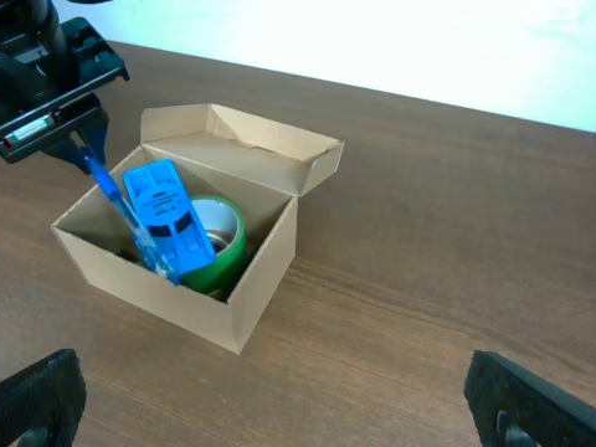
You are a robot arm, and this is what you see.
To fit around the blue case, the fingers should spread 4.6cm.
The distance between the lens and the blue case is 41.5cm.
